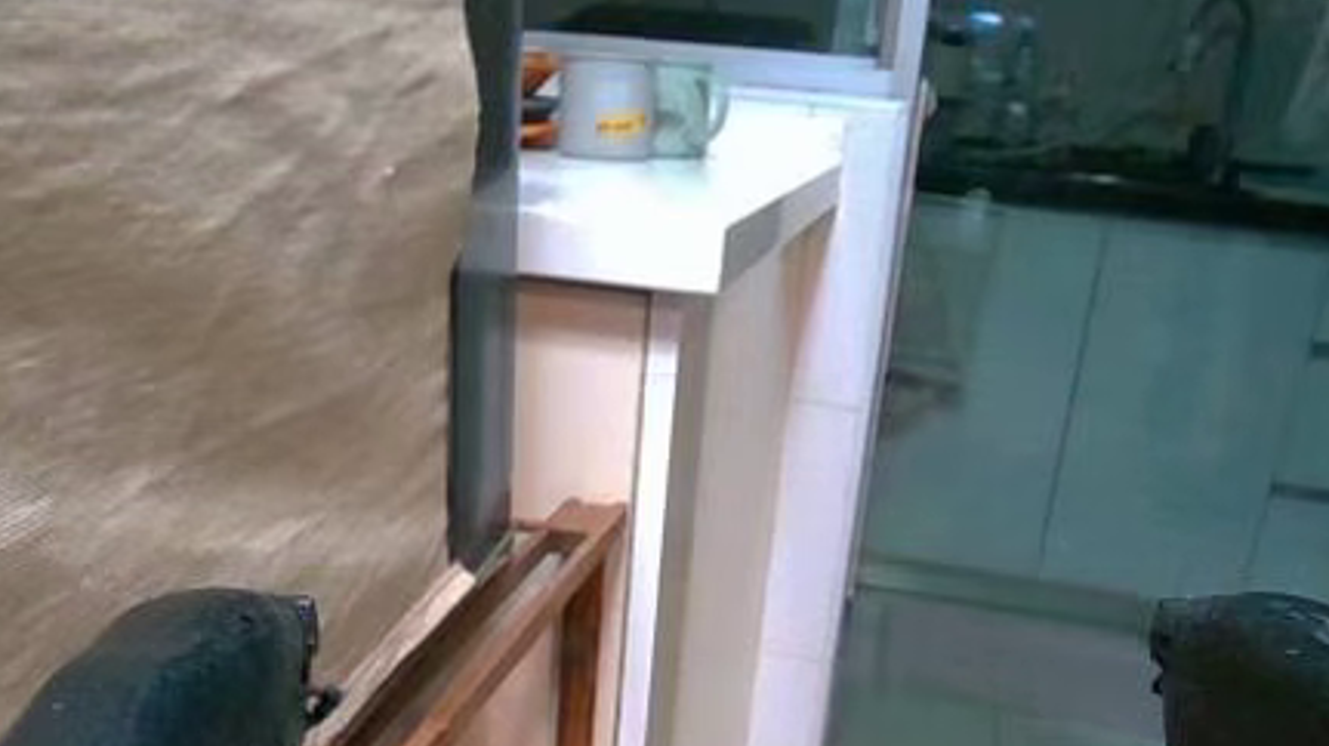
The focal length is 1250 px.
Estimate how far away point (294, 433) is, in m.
0.357
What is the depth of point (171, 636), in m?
0.080
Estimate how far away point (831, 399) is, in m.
1.083
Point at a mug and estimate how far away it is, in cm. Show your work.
Location: (605, 90)
Edge pixels: (559, 107), (652, 107)
Size in the image = 652 - 559 = 93 px
Real size ~ 6.9 cm
Distance = focal length * real size / size in the image = 1250 * 6.9 / 93 = 92.7 cm
